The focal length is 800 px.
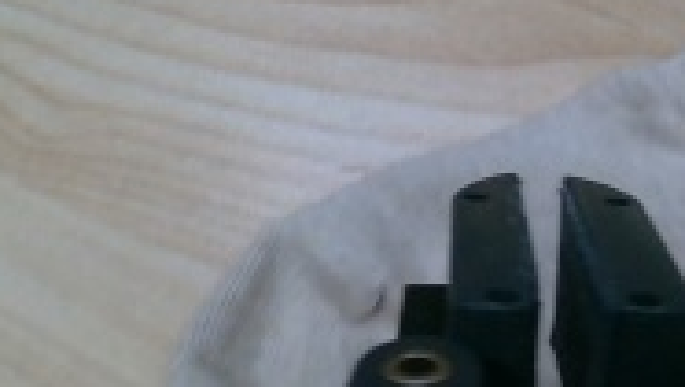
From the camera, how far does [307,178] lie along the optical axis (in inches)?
6.24

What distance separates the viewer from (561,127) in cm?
15.4

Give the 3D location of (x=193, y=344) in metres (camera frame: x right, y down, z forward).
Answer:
(-0.024, 0.025, 0.137)

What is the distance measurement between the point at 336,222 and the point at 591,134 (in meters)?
0.053

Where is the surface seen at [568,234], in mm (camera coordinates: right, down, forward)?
(26, 5, 90)

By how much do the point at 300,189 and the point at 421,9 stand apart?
0.051 meters

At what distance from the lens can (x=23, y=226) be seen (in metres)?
0.164

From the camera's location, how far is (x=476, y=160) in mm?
153

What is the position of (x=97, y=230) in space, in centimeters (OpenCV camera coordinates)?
(-4.5, 0.7, 16.0)

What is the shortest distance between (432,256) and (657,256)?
62 millimetres

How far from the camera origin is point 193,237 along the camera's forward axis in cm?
15.6

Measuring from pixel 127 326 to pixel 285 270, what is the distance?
0.031 meters

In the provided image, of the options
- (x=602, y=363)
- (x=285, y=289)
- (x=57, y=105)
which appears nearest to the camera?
(x=602, y=363)

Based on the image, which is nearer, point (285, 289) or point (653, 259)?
point (653, 259)

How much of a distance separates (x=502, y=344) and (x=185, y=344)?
0.078m

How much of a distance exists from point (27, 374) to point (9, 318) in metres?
0.012

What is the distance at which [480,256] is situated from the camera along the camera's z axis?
0.083 metres

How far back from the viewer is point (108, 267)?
0.156 metres

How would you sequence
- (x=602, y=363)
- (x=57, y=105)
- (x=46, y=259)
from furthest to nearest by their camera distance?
(x=57, y=105) → (x=46, y=259) → (x=602, y=363)

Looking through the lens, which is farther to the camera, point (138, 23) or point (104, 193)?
point (138, 23)

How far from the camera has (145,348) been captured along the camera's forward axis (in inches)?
5.73

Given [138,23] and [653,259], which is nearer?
[653,259]

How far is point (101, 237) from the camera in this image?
0.523ft
